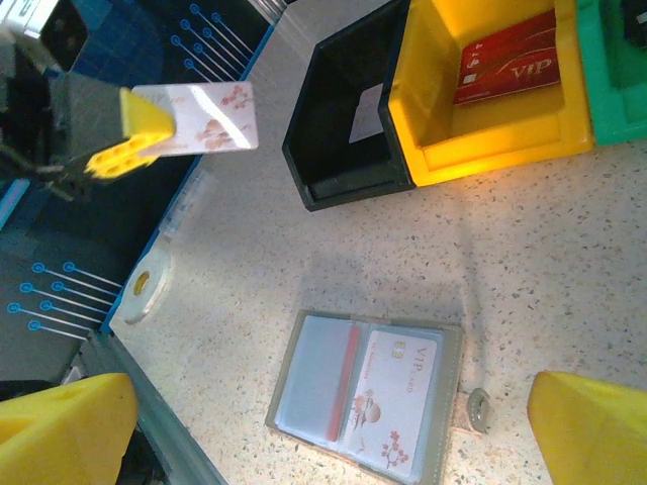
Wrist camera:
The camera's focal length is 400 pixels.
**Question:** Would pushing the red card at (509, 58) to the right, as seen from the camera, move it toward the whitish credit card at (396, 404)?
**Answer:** no

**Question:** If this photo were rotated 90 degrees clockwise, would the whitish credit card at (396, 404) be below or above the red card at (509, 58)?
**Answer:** above

